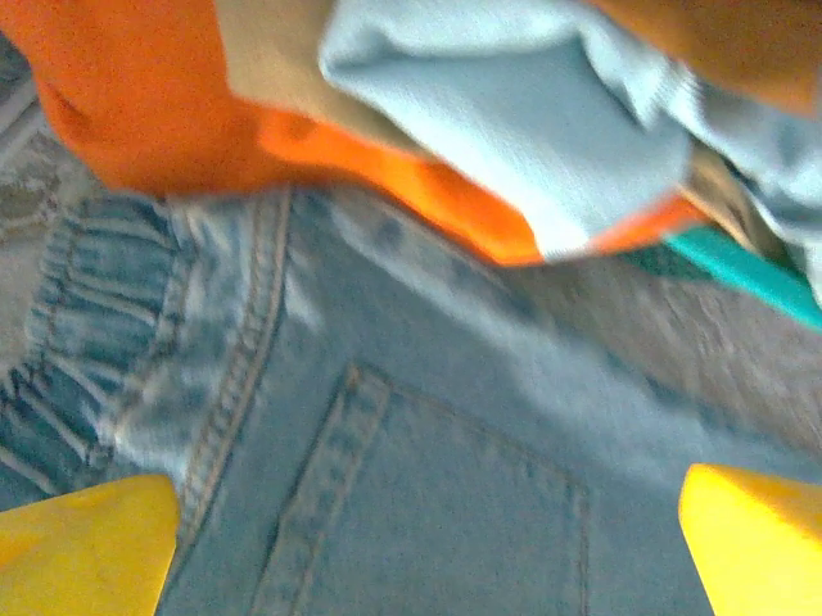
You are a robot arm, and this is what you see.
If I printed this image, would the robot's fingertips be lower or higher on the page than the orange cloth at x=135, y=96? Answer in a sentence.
The robot's fingertips are lower in the image.
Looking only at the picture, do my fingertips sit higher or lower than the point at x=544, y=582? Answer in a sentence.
The fingertips are higher in the picture.
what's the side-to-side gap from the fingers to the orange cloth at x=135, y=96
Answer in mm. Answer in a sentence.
The lateral move that lines the hand up with the orange cloth at x=135, y=96 is 101 millimetres to the left.
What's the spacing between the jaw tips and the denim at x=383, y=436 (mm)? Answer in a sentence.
The denim at x=383, y=436 is located 159 millimetres from the end effector's fingertips.
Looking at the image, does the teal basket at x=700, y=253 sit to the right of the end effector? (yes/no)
yes
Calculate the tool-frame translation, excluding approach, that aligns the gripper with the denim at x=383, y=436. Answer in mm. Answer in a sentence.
The gripper should go 19 millimetres to the left and 92 millimetres down.
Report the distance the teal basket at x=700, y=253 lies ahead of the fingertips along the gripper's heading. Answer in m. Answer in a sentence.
Depth-wise, along the approach, the teal basket at x=700, y=253 lies in front of the fingers by 0.104 metres.
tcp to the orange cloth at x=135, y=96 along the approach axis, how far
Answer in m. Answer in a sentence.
Ignoring sideways offset, the orange cloth at x=135, y=96 is ahead of the fingertips along the approach axis by 0.119 metres.
